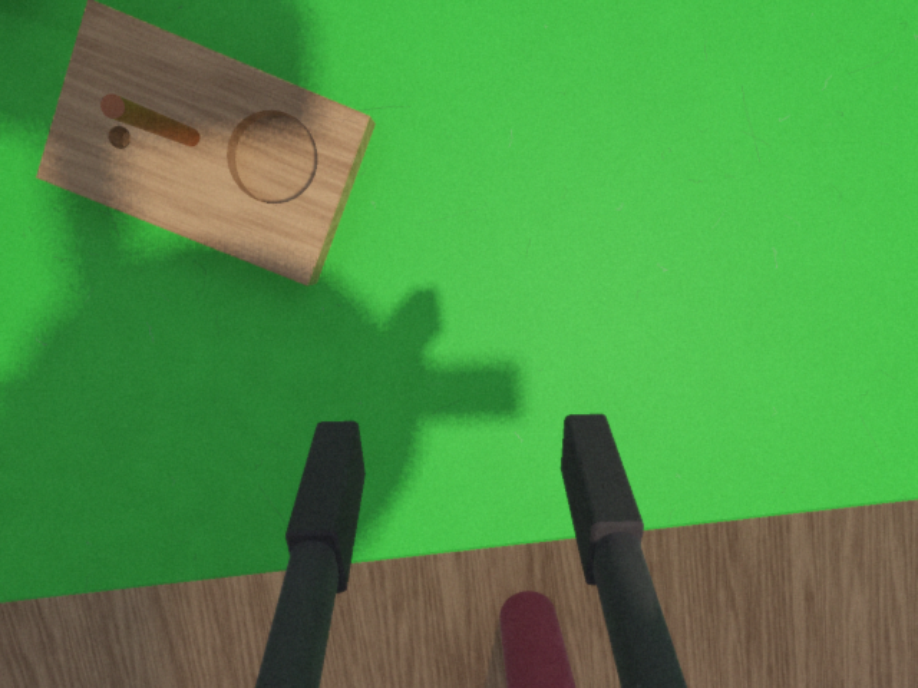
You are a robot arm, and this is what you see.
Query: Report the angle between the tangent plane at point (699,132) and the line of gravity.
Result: 90 degrees
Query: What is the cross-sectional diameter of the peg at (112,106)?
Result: 0.2 in
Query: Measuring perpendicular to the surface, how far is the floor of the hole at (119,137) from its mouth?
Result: 0.3 in
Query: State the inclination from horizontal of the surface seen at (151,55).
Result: 0 degrees
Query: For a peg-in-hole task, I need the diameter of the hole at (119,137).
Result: 0.3 in
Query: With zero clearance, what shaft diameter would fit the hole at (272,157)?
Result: 1.1 in
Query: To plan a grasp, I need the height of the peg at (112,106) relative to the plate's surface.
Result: 1.8 in
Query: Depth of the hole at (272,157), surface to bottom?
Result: 0.3 in
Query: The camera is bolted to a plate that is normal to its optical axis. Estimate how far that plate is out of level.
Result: 9 degrees
